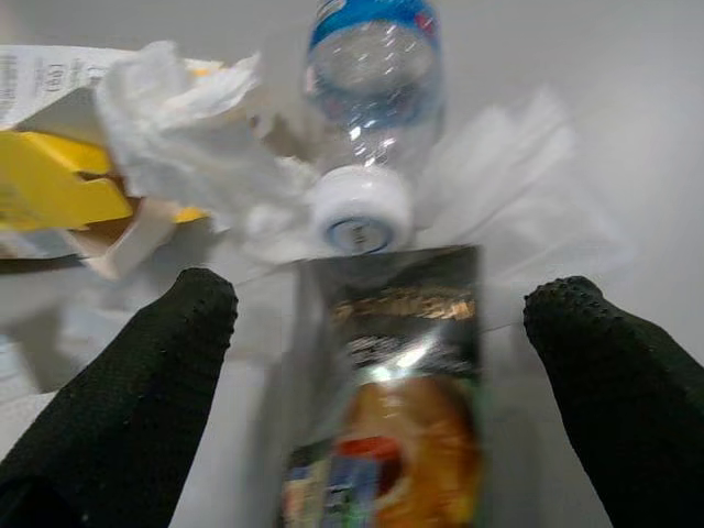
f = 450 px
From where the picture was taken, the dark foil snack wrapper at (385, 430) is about 95 mm away.
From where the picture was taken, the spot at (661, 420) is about 63 mm away.
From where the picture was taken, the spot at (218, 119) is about 138 mm away.
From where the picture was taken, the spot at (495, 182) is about 150 mm away.
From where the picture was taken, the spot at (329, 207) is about 136 mm away.
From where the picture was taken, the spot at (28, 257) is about 187 mm away.
